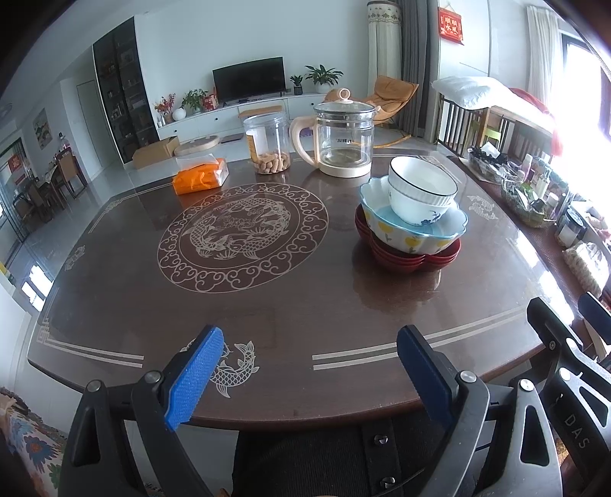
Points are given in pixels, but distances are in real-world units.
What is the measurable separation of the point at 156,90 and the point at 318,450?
354.9 centimetres

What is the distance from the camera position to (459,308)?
0.291 m

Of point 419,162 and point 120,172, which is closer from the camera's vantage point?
point 419,162

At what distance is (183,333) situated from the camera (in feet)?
0.965

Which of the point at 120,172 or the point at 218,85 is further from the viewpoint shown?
the point at 120,172

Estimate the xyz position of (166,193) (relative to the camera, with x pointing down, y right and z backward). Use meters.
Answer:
(-0.208, -0.428, -0.590)

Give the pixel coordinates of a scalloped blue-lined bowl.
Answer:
[414,230]

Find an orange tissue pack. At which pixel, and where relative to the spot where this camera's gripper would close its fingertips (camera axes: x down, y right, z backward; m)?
(201, 177), offset (-0.260, -0.284, -0.413)

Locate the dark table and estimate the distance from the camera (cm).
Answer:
(286, 306), 32.0 cm

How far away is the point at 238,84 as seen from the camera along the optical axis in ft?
6.957

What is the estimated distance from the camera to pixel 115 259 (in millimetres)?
416

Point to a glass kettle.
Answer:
(342, 138)

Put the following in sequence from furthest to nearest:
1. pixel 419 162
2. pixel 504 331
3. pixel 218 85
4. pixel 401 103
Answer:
pixel 218 85 → pixel 401 103 → pixel 419 162 → pixel 504 331

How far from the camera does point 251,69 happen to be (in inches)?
78.78

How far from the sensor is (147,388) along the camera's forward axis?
0.062 meters

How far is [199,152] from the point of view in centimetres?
224.1

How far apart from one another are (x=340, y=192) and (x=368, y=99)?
2062 mm

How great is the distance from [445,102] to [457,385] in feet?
8.505

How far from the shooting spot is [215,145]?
234.3cm

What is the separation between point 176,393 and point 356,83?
3.168 m

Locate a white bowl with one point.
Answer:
(422, 189)

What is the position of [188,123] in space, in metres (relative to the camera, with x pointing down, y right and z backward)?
(-1.738, -1.508, -2.266)

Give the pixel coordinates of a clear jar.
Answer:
(267,143)
